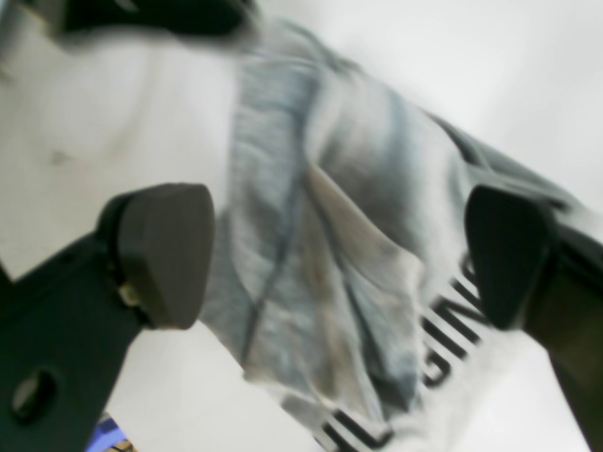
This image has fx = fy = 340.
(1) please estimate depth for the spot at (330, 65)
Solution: Depth: 27.2 centimetres.
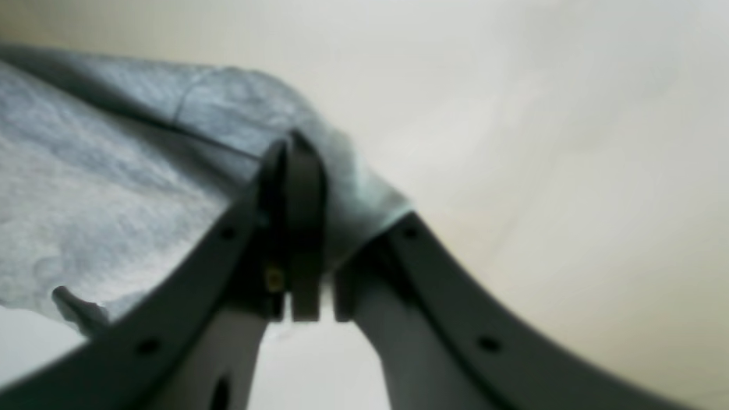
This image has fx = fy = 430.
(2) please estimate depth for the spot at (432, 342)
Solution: Depth: 6.5 centimetres.
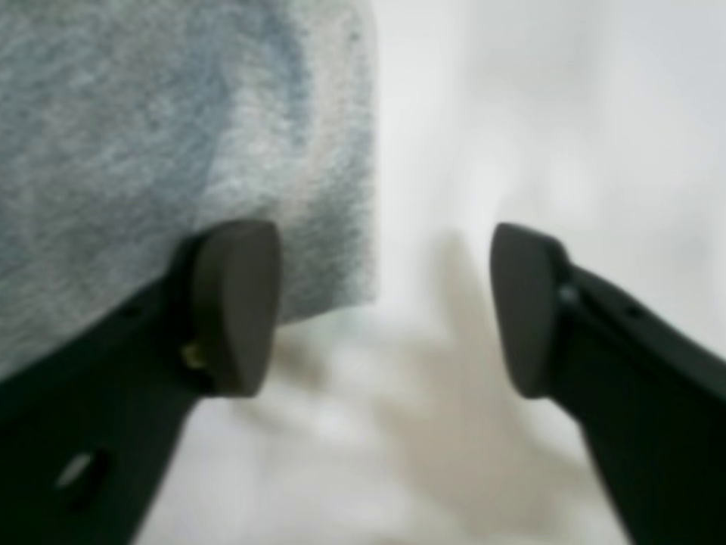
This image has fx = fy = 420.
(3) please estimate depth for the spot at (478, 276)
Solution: Depth: 12.7 centimetres.
